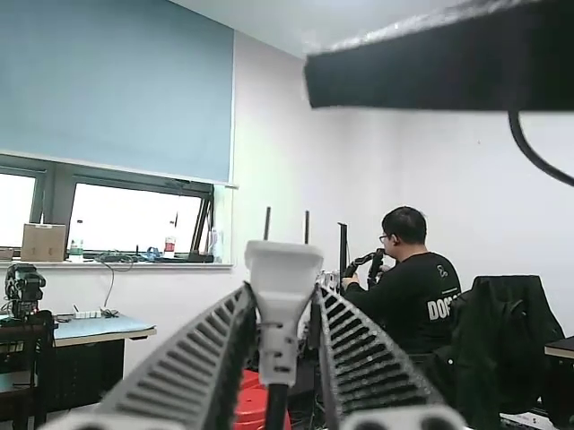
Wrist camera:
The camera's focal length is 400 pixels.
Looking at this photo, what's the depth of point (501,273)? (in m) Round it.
2.2 m

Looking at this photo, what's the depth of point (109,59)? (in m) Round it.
1.9 m

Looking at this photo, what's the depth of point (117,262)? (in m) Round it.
2.0 m

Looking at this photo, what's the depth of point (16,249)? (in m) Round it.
1.8 m

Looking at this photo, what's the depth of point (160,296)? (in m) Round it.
2.1 m

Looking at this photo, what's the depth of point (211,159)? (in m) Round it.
2.2 m

